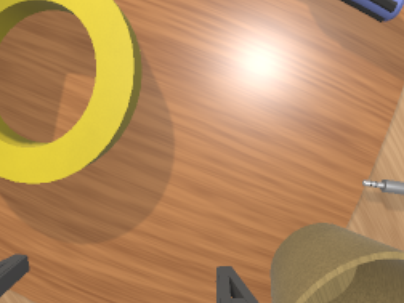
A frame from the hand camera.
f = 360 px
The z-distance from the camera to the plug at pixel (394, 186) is 19.0 centimeters.
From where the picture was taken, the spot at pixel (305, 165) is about 19.6 centimeters away.
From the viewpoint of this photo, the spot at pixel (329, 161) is 19.5 centimeters away.
